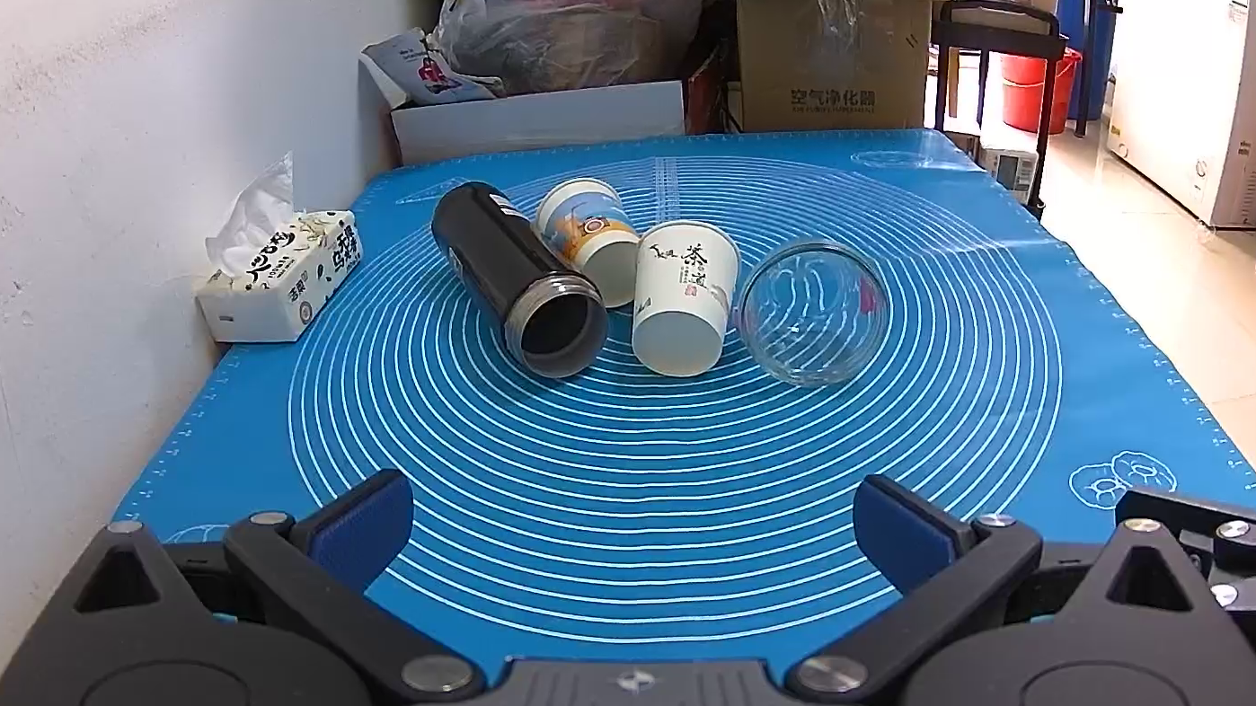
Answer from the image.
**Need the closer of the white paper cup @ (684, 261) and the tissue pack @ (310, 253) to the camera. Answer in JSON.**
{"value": "white paper cup"}

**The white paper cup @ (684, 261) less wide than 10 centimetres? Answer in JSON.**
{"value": true}

